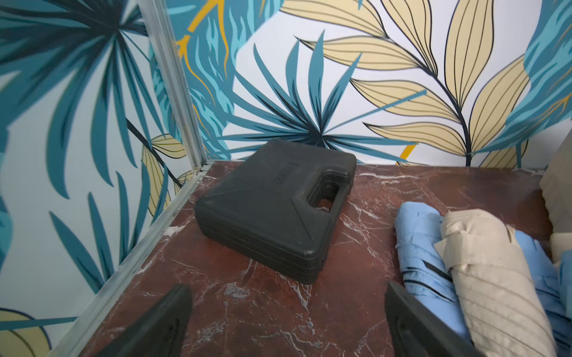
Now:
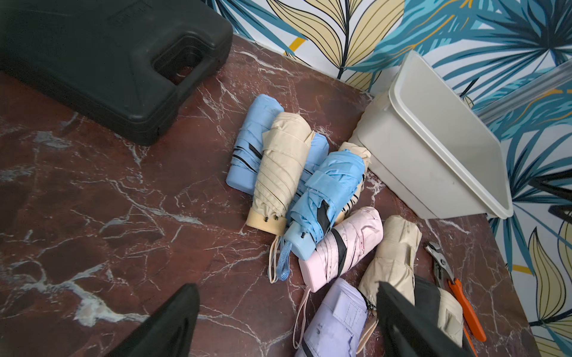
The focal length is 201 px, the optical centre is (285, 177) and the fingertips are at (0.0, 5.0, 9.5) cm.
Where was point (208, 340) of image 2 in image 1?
out of view
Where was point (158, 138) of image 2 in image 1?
[318, 273]
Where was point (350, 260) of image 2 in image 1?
out of view
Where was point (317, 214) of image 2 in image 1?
out of view
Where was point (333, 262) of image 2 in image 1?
out of view
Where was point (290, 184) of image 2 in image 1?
[537, 316]
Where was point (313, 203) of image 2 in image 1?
out of view
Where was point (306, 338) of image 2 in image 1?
out of view
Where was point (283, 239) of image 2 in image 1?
out of view
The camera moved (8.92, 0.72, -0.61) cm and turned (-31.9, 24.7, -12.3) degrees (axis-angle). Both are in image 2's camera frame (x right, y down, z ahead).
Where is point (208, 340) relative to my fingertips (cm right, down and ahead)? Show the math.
Same point in image 1: out of view, so can't triangulate
Estimated depth ~ 22.6 cm
Right of the camera ~ -8.7 cm
Down from the camera ~ 17.3 cm
From the fingertips = (right, down, depth) - fingertips = (-8.7, 17.3, 22.6) - (0.0, 5.0, 9.5) = (-8.7, 12.3, 13.1) cm
If I closed now, would that point be between the fingertips? no
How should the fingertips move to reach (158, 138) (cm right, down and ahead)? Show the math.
Same point in image 1: (318, 273)
Lens distortion: small
With the camera's turn undone = (318, 273) rotated by (31.9, -24.7, 12.3) degrees = (221, 150)
Shift in x = 221 - 158 = 63 px
Pixels from centre = 221 - 285 = -64 px
Depth = (focal length * move right - pixels from centre * move ahead) / shift = (201 * 8.92 - (-64) * (-0.61)) / 63 = (1792.92 - 39.04) / 63 = 1753.88 / 63 = 27.8 cm
Right of the camera ~ -17.6 cm
Down from the camera ~ -5.1 cm
From the fingertips = (right, down, depth) - fingertips = (-17.6, -5.1, 27.8) - (0.0, 5.0, 9.5) = (-17.6, -10.1, 18.3) cm
If I closed now, would that point be between the fingertips? no
